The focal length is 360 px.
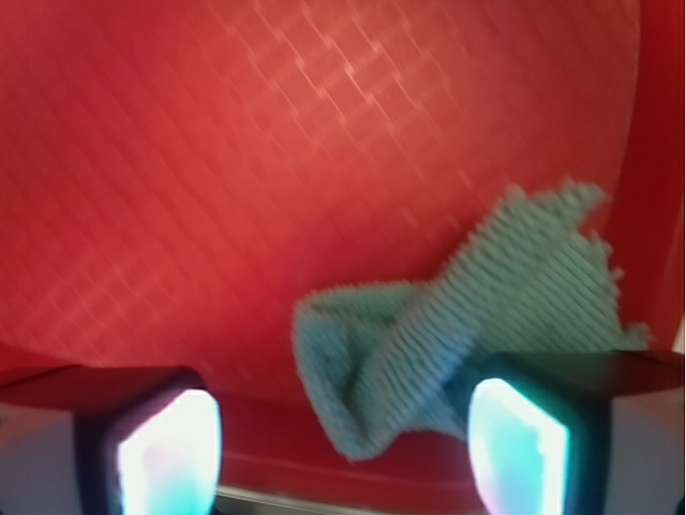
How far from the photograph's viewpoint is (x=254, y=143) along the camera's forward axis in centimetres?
9.2

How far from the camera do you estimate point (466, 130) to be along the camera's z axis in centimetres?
8.9

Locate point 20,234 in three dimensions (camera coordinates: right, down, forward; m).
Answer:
(-0.090, -0.008, 0.097)

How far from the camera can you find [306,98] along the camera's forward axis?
8.9 cm

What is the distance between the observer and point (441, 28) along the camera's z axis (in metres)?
0.082

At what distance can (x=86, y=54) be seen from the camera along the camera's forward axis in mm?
86

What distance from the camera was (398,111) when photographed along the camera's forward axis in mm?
89

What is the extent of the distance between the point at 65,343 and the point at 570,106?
0.526 feet

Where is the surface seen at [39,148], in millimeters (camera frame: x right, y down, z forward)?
(-80, -32, 91)

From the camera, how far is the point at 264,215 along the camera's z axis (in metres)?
0.097

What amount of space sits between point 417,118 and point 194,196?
6.3cm

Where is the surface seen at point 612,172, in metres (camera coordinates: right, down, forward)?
(0.076, -0.024, 0.088)

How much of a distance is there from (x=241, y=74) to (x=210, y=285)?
0.189 feet

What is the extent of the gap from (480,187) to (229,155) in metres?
0.067

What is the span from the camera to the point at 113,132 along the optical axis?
0.091m

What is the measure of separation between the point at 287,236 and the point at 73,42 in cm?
7.7

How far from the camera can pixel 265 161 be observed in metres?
0.093

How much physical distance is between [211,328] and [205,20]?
8.3 cm
